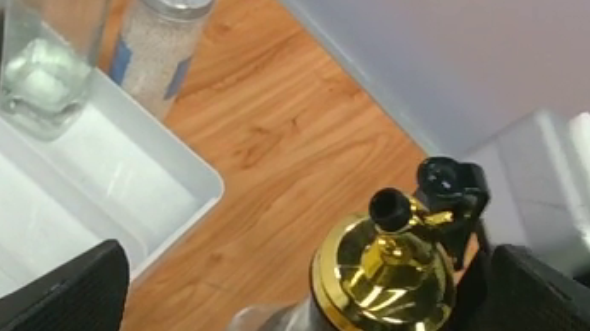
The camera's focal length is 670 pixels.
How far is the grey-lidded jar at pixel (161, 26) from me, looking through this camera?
46.8 cm
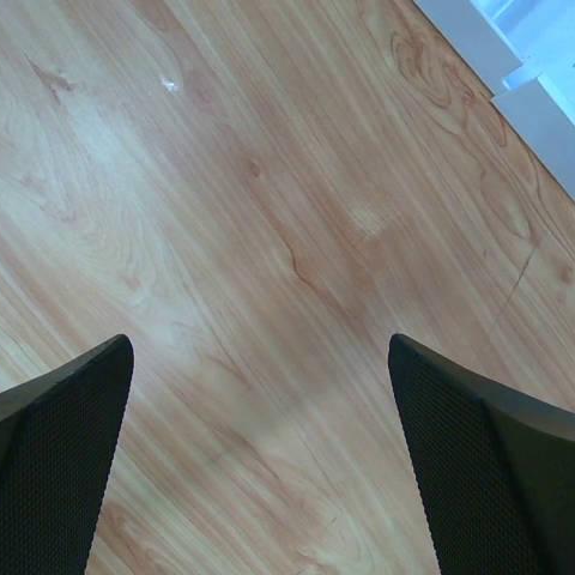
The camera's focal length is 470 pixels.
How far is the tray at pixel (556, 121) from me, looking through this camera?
20.8 cm
